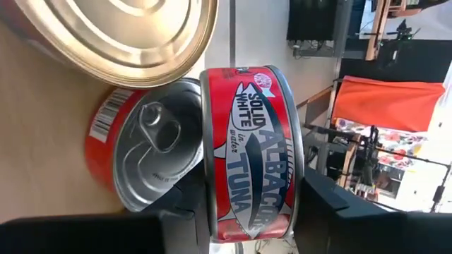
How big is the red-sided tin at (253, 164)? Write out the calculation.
True size ≈ 6.6 cm
Edge pixels: (247, 68), (259, 238)
Size in the image = √((259 - 247)² + (238 - 68)²) = 170 px
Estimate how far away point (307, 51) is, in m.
2.71
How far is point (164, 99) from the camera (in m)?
0.11
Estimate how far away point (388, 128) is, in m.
3.61
